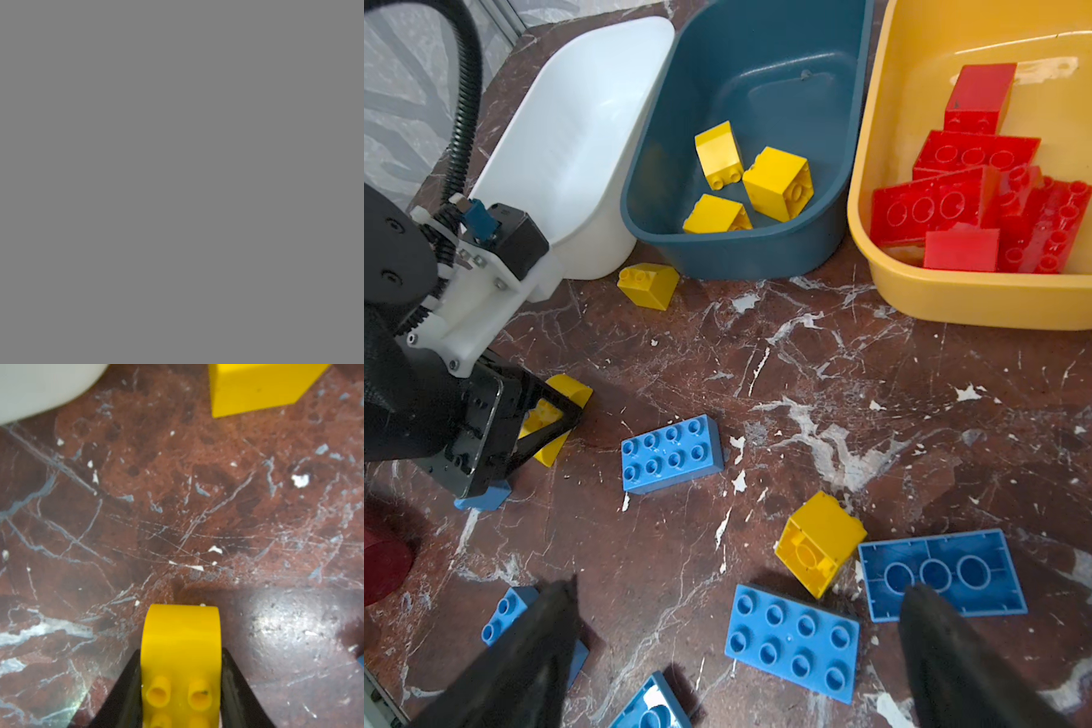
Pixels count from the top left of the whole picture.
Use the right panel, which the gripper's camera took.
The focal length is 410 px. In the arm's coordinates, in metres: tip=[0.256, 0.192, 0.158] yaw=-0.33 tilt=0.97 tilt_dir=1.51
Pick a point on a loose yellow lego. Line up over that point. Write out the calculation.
Loose yellow lego: pixel (821, 542)
Spot straight below the gripper: (823, 589)
Offset right in the image ≈ 0.003 m
Offset up in the image ≈ 0.020 m
Image right, in the arm's axes = (cos(yaw), sin(yaw)) = (cos(-0.33), sin(-0.33)) = (0.946, -0.324)
Image up, in the arm's axes = (-sin(yaw), cos(yaw)) = (0.324, 0.946)
Move = offset right · image right + offset up · image up = 0.003 · (0.946, -0.324) + 0.020 · (0.324, 0.946) = (0.009, 0.018) m
Goal = tip + move = (0.256, 0.192) + (0.009, 0.018) = (0.265, 0.210) m
Distance to move = √(0.009² + 0.018²) = 0.02012 m
Lined up already (within 0.02 m)? 0.02012 ≥ 0.02, so no
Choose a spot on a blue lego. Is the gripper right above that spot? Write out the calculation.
Blue lego: pixel (792, 641)
Spot straight below the gripper: (823, 589)
Offset right in the image ≈ -0.017 m
Offset up in the image ≈ -0.022 m
Image right, in the arm's axes = (cos(yaw), sin(yaw)) = (cos(-0.33), sin(-0.33)) = (0.946, -0.324)
Image up, in the arm's axes = (-sin(yaw), cos(yaw)) = (0.324, 0.946)
Move = offset right · image right + offset up · image up = -0.017 · (0.946, -0.324) + (-0.022) · (0.324, 0.946) = (-0.023, -0.015) m
Goal = tip + move = (0.256, 0.192) + (-0.023, -0.015) = (0.233, 0.177) m
Distance to move = √((-0.023)² + (-0.015)²) = 0.027 m
Lined up (within 0.02 m)? 0.027 ≥ 0.02, so no
